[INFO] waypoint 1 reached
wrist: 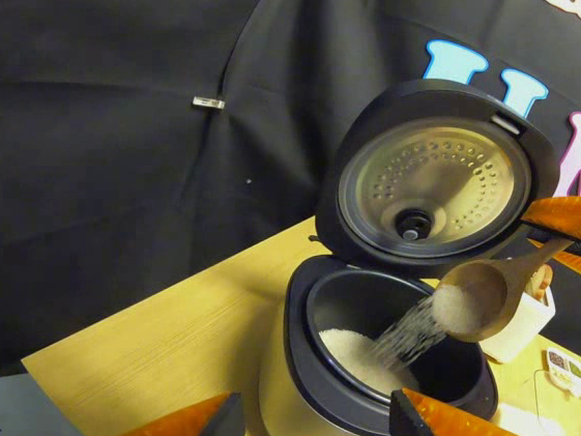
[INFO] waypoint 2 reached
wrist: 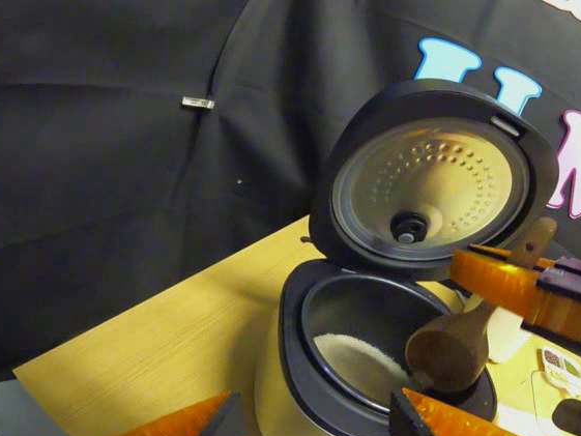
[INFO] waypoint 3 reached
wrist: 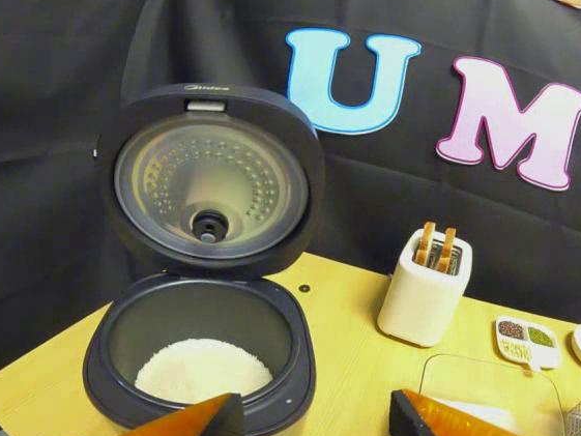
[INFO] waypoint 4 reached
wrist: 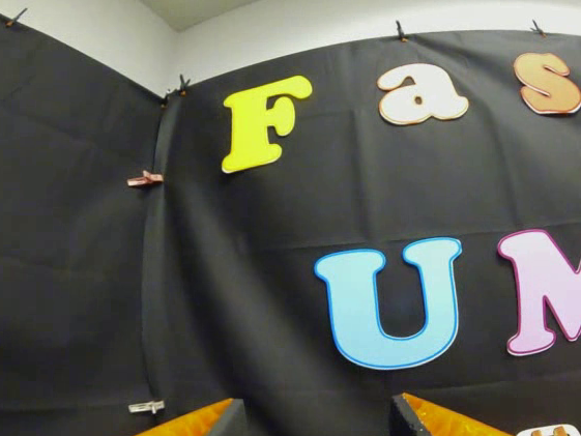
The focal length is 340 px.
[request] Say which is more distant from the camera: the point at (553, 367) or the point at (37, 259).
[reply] The point at (37, 259)
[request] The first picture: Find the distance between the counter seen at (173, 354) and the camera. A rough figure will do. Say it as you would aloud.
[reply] Thirty-five centimetres
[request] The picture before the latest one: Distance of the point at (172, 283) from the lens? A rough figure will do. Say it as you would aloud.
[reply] Thirty-seven centimetres
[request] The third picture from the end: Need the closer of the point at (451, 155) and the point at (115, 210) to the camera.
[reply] The point at (451, 155)
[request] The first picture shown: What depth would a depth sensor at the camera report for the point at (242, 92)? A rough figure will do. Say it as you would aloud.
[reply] Ninety centimetres
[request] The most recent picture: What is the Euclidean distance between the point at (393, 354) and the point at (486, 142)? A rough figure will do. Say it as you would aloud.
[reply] Fifty-nine centimetres
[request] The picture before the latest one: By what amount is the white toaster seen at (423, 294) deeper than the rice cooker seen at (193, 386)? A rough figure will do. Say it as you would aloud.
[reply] Fifteen centimetres
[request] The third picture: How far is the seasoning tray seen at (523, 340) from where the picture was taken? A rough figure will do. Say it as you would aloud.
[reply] Fifty centimetres
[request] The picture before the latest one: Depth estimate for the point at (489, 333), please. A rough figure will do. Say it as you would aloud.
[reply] Fifty-four centimetres
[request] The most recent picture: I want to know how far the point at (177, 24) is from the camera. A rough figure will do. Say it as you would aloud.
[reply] One hundred forty-four centimetres
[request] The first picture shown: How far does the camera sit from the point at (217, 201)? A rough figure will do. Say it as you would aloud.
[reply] Ninety-nine centimetres
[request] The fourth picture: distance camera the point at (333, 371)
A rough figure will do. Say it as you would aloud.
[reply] Sixty-four centimetres
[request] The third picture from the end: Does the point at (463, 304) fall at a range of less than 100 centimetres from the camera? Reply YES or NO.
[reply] YES
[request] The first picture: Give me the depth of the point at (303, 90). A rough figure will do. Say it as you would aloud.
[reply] Eighty-six centimetres
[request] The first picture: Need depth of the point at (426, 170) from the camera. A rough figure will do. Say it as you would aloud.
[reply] Thirty centimetres
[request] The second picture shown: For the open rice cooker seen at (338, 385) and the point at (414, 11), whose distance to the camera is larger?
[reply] The point at (414, 11)
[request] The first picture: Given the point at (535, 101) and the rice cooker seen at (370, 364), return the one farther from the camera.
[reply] The point at (535, 101)
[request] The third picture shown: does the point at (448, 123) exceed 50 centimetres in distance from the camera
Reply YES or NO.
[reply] YES
